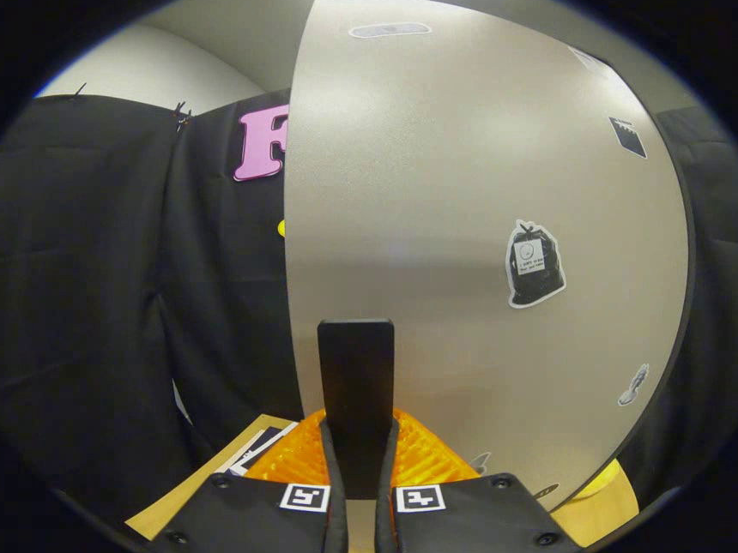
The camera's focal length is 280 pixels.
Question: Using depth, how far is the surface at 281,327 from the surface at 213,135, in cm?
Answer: 81.8 centimetres

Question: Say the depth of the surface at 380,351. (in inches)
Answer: 4.3 inches

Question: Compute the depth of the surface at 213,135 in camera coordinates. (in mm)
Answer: 727 millimetres

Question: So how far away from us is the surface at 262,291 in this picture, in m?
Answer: 0.764 metres

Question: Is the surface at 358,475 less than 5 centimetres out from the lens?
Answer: No

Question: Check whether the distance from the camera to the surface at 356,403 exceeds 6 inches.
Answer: No

